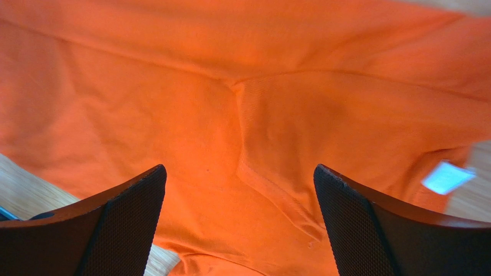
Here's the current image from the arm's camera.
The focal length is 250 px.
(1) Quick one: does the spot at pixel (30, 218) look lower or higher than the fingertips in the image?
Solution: Lower.
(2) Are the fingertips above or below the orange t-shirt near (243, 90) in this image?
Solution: Below.
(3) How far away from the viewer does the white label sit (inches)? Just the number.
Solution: 8.3
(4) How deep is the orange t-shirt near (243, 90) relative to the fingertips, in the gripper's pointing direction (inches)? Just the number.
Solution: 4.5
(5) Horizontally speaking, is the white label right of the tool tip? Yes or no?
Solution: Yes.
